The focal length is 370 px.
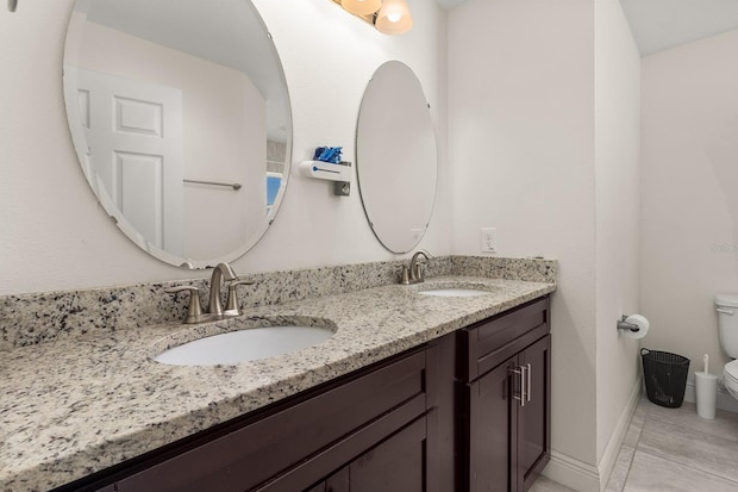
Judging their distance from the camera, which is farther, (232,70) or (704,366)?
(704,366)

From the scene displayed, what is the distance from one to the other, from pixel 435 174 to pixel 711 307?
203 cm

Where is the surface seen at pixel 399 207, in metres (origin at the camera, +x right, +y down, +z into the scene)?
(0.15, -0.18, 1.77)

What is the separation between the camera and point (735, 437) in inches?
76.0

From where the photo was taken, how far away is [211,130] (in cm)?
109

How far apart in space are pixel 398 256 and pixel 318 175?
2.05 ft

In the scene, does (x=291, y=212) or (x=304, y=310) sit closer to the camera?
(x=304, y=310)

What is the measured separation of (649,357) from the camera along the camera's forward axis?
7.83 feet

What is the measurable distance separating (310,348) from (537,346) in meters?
1.19

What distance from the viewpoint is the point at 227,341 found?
0.96 meters

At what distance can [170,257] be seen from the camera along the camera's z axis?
101 centimetres

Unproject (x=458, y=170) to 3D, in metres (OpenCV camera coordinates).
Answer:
(0.51, -0.42, 2.06)

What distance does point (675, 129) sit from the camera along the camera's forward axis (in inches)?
95.7

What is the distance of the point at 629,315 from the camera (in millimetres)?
2160

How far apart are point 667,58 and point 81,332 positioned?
11.3 feet

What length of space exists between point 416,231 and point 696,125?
2077mm

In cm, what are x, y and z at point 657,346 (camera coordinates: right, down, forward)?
(202, 70, 254)

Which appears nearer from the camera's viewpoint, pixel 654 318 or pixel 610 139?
pixel 610 139

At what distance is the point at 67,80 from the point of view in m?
0.84

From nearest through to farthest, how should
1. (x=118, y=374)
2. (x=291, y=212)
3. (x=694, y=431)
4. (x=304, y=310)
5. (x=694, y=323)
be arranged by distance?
(x=118, y=374) < (x=304, y=310) < (x=291, y=212) < (x=694, y=431) < (x=694, y=323)

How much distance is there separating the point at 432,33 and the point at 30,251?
6.59ft

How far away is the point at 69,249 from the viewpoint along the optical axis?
2.78 feet

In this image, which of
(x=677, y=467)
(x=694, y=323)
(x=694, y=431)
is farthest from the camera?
(x=694, y=323)
